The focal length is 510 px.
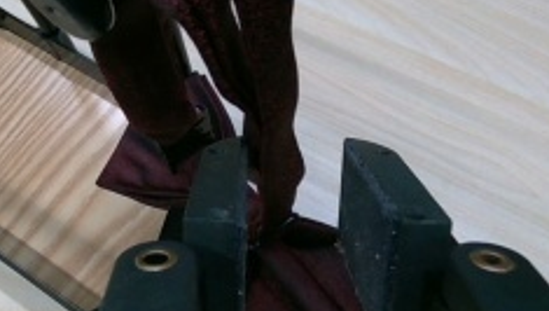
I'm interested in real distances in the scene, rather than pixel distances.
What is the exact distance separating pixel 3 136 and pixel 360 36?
0.660 feet

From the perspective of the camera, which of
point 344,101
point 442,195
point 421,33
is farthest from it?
point 421,33

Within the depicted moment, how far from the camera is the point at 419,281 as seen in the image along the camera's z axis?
79 mm

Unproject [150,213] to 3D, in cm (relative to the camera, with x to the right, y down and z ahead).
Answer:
(-5.8, 2.8, 23.8)

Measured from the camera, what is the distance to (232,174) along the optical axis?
9.0 centimetres

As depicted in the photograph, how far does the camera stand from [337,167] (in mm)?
258

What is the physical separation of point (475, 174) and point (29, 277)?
211 millimetres

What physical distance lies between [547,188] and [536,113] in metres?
0.04

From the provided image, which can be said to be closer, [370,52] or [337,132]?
[337,132]

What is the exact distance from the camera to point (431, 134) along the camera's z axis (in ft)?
0.88

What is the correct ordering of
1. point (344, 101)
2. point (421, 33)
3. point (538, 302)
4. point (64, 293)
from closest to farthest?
point (538, 302) < point (64, 293) < point (344, 101) < point (421, 33)

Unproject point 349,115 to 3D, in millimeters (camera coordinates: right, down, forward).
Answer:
(39, -21, 271)

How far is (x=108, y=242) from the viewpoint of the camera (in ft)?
0.76

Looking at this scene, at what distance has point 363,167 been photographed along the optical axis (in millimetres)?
94

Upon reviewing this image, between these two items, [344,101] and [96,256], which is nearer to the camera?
[96,256]

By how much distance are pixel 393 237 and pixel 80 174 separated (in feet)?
0.66

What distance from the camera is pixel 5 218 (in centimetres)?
23.5

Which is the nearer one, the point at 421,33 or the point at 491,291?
the point at 491,291

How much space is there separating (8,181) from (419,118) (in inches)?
8.31

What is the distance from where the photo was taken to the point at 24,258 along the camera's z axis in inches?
8.96

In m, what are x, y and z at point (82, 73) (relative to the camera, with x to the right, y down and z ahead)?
(-0.103, -0.044, 0.269)

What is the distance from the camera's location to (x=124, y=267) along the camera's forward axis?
0.07 metres

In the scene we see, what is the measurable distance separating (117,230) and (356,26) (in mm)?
174
